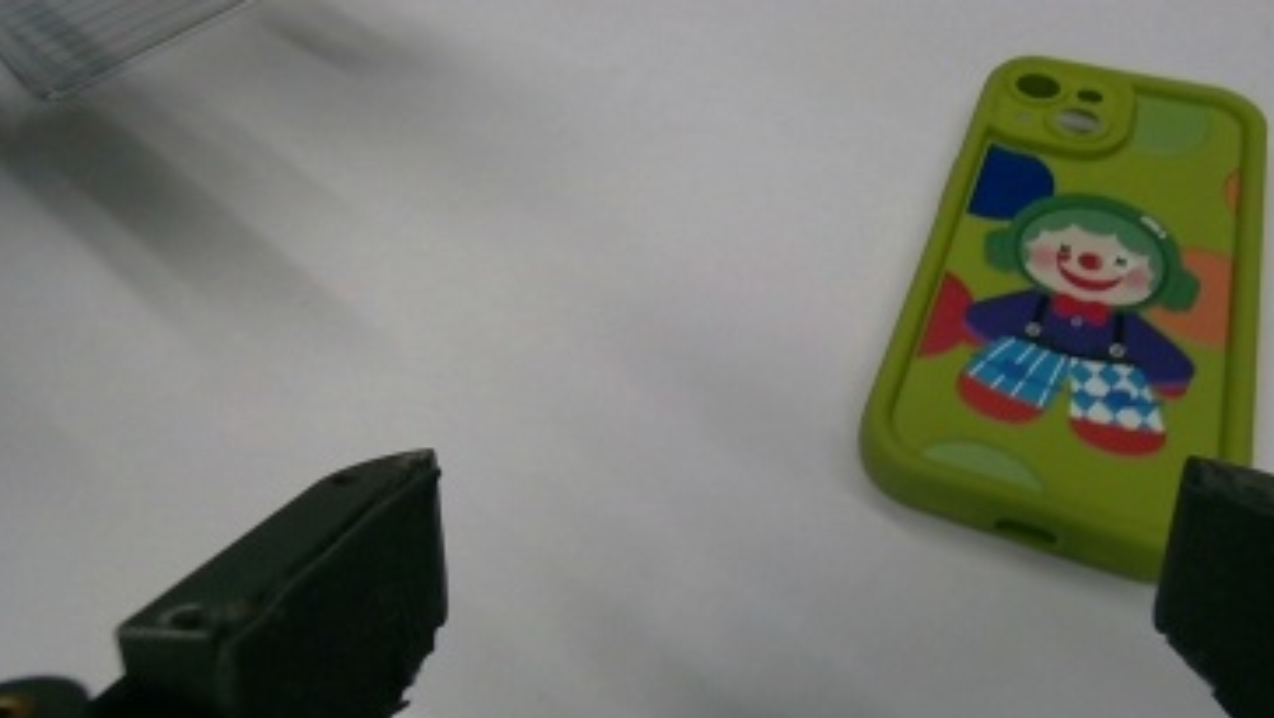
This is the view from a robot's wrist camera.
How far should the jaws open to grab the green case (meters)?
0.075 metres

